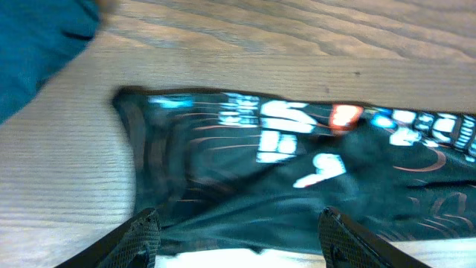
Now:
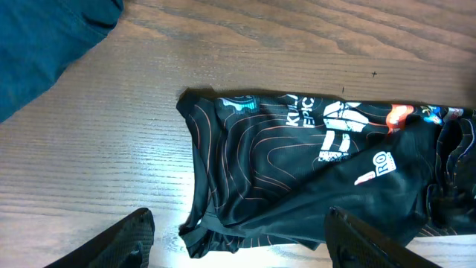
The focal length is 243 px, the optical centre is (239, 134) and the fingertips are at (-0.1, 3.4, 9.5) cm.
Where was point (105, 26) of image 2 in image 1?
[83, 38]
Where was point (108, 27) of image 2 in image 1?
[86, 39]
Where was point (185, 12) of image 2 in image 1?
[165, 21]
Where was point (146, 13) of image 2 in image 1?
[126, 24]
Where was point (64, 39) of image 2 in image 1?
[42, 53]
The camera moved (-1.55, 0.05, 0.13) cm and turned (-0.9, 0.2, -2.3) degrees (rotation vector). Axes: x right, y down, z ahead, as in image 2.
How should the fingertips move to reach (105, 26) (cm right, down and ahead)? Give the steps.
Match in image 1: (83, 38)
Lens distortion: small
Without the rotation = (83, 38) rotated by (0.9, -0.2, 2.3) degrees = (85, 27)
Shift in x = 85 − 105 = -20 px
Pixels from centre = 85 − 239 = -154 px
Depth = (focal length × move right − pixels from centre × move ahead) ÷ shift = (243 × (-1.55) − (-154) × 0.13) ÷ (-20) = (-376.65 − (-20.02)) ÷ (-20) = -356.63 ÷ (-20) = 17.8 cm
Right of the camera ≈ -9.9 cm
Down from the camera ≈ -8.1 cm
Offset = (right, down, depth) − fingertips = (-9.9, -8.1, 17.8) − (-0.1, 3.4, 9.5) = (-9.8, -11.5, 8.3) cm
Is that point where the fingertips would close? no
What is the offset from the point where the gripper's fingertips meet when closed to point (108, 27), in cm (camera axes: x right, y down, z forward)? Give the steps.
Match in image 1: (86, 39)
Lens distortion: small
Without the rotation = (86, 39) rotated by (0.9, -0.2, 2.3) degrees = (88, 28)
Shift in x = 88 − 108 = -20 px
Pixels from centre = 88 − 239 = -151 px
Depth = (focal length × move right − pixels from centre × move ahead) ÷ shift = (243 × (-1.55) − (-151) × 0.13) ÷ (-20) = (-376.65 − (-19.63)) ÷ (-20) = -357.02 ÷ (-20) = 17.9 cm
Right of the camera ≈ -9.8 cm
Down from the camera ≈ -8.0 cm
Offset = (right, down, depth) − fingertips = (-9.8, -8.0, 17.9) − (-0.1, 3.4, 9.5) = (-9.7, -11.4, 8.4) cm
Is that point where the fingertips would close? no
